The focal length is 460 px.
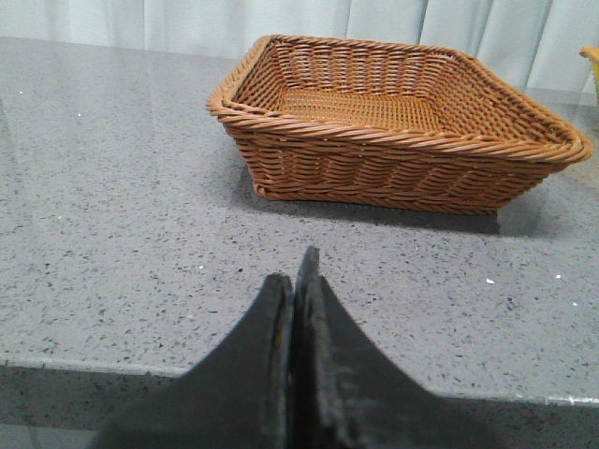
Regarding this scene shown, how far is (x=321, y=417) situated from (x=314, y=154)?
0.222m

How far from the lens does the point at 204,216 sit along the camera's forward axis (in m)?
0.291

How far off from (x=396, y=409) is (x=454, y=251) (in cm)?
23.5

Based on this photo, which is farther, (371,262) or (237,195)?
(237,195)

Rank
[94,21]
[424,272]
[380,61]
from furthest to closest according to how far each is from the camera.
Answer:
[94,21] > [380,61] > [424,272]

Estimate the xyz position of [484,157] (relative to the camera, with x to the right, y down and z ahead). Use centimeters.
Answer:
(10.7, -2.7, 26.8)

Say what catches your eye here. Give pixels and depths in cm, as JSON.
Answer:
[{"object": "brown wicker basket", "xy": [393, 140], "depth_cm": 26.1}]

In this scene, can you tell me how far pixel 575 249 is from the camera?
0.974 feet

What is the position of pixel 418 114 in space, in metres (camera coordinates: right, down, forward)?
(0.131, -0.099, 0.510)

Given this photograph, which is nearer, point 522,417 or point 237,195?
point 522,417

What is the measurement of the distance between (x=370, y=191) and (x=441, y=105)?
0.828ft

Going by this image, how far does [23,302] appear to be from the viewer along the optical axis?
8.29 inches

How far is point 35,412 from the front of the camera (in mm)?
188

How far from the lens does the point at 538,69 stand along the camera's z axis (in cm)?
74.5

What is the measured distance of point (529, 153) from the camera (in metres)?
0.263

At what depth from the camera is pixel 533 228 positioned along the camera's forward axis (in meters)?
0.317

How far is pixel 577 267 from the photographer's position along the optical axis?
0.912 feet

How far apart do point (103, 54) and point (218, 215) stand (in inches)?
20.20
